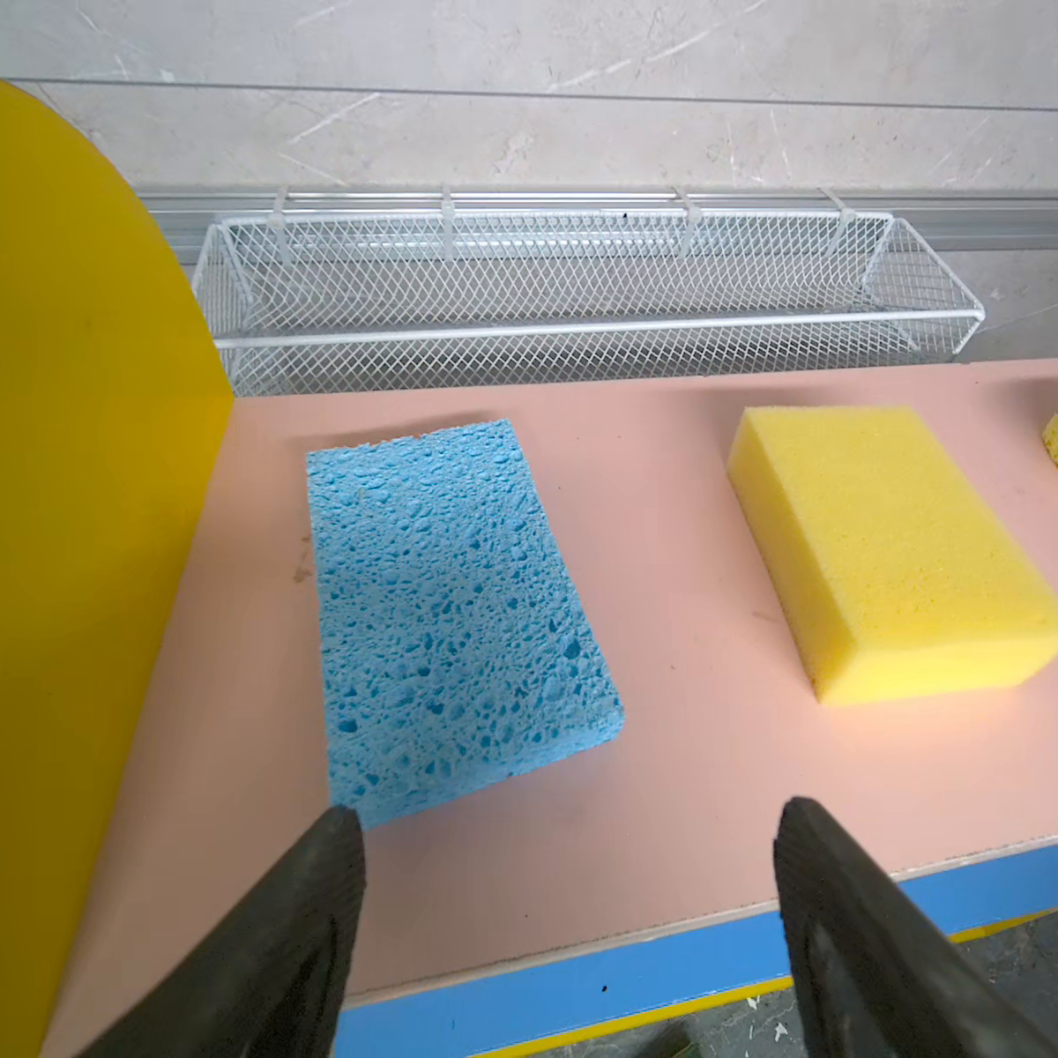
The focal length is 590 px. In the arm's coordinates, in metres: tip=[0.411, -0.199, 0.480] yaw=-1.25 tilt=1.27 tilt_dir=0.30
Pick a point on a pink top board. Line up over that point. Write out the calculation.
Pink top board: pixel (622, 843)
Spot straight below the gripper: (554, 936)
Gap right in the image ≈ 0.017 m
Gap up in the image ≈ 0.019 m
Image right, in the arm's axes = (cos(yaw), sin(yaw)) = (cos(-1.25), sin(-1.25)) = (0.315, -0.949)
Image up, in the arm's axes = (-sin(yaw), cos(yaw)) = (0.949, 0.315)
Move = gap right × image right + gap up × image up = 0.017 × (0.315, -0.949) + 0.019 × (0.949, 0.315) = (0.023, -0.010) m
New position = tip + move = (0.411, -0.199) + (0.023, -0.010) = (0.434, -0.209) m
Distance to move = √(0.023² + (-0.010)²) = 0.025 m
Lined up before the move (within 0.02 m)? 0.025 ≥ 0.02, so no
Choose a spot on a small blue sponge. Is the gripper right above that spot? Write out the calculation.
Small blue sponge: pixel (470, 689)
Spot straight below the gripper: (554, 936)
Gap right in the image ≈ -0.024 m
Gap up in the image ≈ 0.048 m
Image right, in the arm's axes = (cos(yaw), sin(yaw)) = (cos(-1.25), sin(-1.25)) = (0.315, -0.949)
Image up, in the arm's axes = (-sin(yaw), cos(yaw)) = (0.949, 0.315)
Move = gap right × image right + gap up × image up = -0.024 × (0.315, -0.949) + 0.048 × (0.949, 0.315) = (0.038, 0.038) m
New position = tip + move = (0.411, -0.199) + (0.038, 0.038) = (0.449, -0.161) m
Distance to move = √(0.038² + 0.038²) = 0.054 m
Lined up (within 0.02 m)? 0.054 ≥ 0.02, so no
